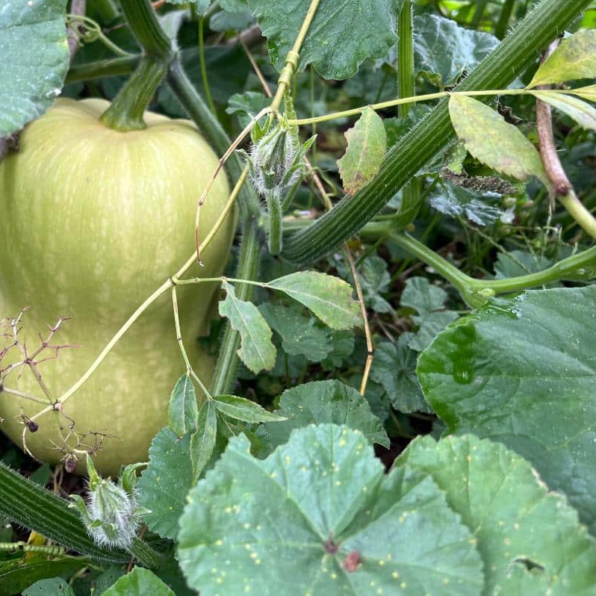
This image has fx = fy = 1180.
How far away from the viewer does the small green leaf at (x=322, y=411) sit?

around 67.8 centimeters

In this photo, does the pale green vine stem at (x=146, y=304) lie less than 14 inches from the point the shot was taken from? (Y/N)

N

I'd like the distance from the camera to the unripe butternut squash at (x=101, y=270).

around 75.8 centimeters

